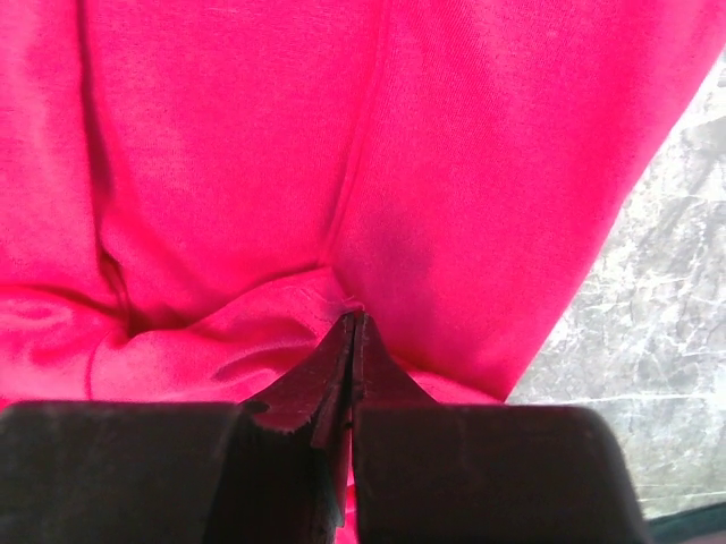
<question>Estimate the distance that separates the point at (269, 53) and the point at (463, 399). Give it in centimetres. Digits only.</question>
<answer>13.6</answer>
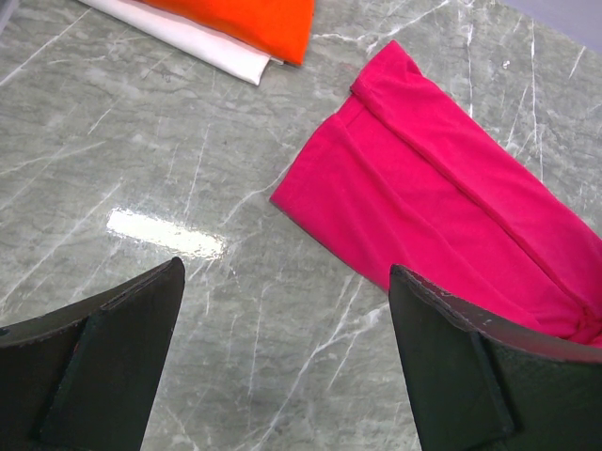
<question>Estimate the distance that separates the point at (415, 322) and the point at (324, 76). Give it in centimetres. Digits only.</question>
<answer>33.4</answer>
